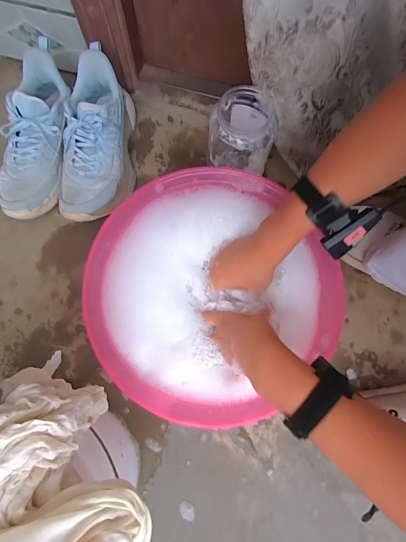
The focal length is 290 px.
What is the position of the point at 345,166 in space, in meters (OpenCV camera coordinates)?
(0.151, -0.110, 0.310)

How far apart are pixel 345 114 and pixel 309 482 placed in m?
0.577

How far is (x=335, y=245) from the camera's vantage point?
0.356 metres

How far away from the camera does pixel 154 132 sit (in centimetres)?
58.3

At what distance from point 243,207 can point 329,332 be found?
21.2cm

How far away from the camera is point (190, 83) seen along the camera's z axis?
21.70 inches

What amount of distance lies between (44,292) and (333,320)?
0.463 meters

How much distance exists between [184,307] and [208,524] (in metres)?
0.320

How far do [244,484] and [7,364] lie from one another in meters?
0.410

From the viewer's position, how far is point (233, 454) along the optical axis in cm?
45.1

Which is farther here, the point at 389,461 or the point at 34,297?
the point at 34,297

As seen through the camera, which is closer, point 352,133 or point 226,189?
point 352,133

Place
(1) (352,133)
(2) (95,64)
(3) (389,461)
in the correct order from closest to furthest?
(3) (389,461)
(1) (352,133)
(2) (95,64)

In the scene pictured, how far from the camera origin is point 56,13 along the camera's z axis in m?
0.480

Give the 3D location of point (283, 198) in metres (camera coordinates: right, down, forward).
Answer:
(0.116, -0.104, 0.425)

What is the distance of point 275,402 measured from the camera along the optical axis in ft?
0.972

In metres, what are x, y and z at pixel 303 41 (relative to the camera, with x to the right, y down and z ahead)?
(0.124, -0.284, 0.363)

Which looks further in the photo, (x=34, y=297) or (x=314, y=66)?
(x=34, y=297)

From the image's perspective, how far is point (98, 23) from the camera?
18.41 inches

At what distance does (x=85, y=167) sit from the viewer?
49.2 centimetres

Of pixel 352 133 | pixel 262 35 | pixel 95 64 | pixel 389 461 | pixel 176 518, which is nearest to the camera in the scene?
pixel 389 461

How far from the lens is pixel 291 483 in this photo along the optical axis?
0.450 metres

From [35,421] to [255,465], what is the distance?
1.231 feet
